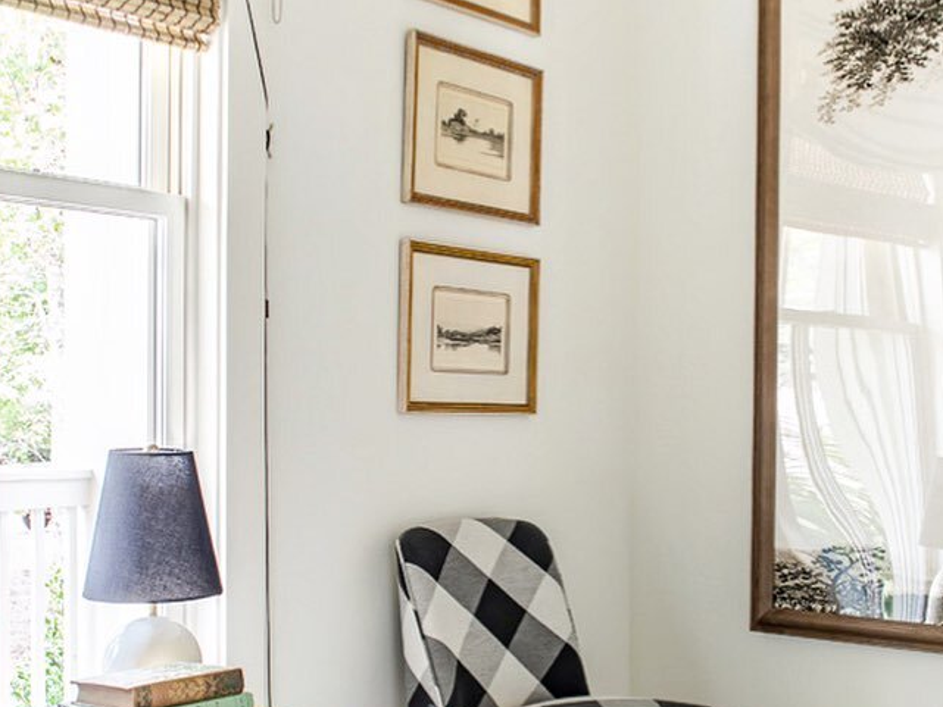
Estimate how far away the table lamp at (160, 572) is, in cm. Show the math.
Edges: (138, 448), (160, 669)
Real size ≈ 32.0 cm
Size in pixels = √((160 - 138)² + (669 - 448)²) = 222 px
Focal length ≈ 1420 px
Distance from the camera = focal length × real size / size in pixels = 1420 × 32.0 / 222 = 204.7 cm
